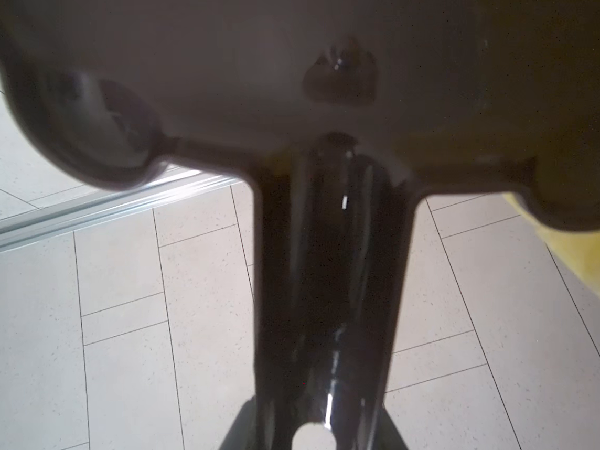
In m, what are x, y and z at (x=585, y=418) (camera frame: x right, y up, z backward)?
(0.316, -0.199, -0.383)

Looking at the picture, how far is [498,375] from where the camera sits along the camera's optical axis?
1.344 ft

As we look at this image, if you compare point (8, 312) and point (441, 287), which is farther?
point (8, 312)

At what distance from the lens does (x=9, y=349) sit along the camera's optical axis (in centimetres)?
51.3

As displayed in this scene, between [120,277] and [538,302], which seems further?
[120,277]

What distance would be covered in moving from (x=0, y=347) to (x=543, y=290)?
73.6 cm

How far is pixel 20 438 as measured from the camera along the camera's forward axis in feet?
1.558

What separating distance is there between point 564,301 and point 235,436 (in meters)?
0.481

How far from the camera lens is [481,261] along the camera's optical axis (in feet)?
1.466

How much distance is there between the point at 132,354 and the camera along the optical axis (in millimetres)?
484

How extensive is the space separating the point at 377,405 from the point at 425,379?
395 millimetres

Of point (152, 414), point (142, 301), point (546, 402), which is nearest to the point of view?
point (546, 402)

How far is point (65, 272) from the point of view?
1.755ft

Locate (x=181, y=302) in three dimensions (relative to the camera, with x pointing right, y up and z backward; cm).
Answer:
(-16.4, -10.0, -49.5)

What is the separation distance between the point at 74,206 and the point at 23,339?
188 millimetres

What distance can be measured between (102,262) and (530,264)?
59.1 centimetres

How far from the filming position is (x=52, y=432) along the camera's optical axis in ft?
1.542

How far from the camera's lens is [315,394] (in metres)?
0.078

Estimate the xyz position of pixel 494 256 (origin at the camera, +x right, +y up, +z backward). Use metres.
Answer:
(0.251, -0.038, -0.446)

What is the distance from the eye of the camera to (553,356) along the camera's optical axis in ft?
1.328

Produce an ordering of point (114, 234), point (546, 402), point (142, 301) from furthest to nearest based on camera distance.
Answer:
point (114, 234) > point (142, 301) > point (546, 402)

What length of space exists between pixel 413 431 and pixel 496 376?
0.115 metres

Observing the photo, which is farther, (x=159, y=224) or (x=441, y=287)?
(x=159, y=224)
